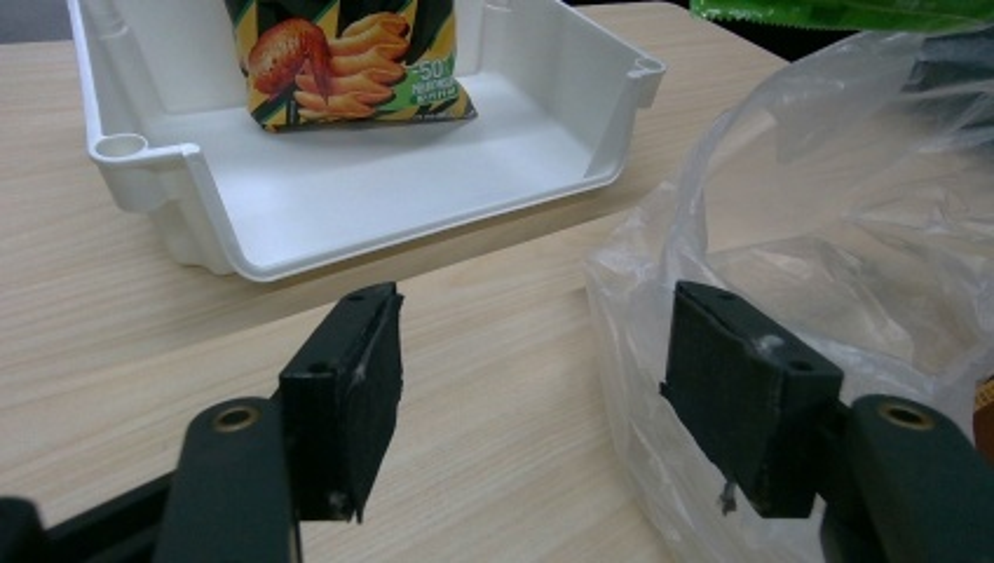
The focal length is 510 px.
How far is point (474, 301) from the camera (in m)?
0.27
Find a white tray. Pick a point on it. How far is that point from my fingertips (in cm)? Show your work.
Where the fingertips would meet: at (540, 315), depth ≈ 11.4 cm
White tray: at (268, 205), depth ≈ 29.3 cm
Ahead = object depth - fingertip depth = 29.3 - 11.4 = 17.9 cm
Right of the fingertips ≈ -14.1 cm
Down from the fingertips ≈ -5.2 cm
Distance = √(ahead² + right² + down²) = √(17.9² + (-14.1)² + (-5.2)²) = 23.4 cm
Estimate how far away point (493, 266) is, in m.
0.28
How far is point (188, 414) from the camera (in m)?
0.20
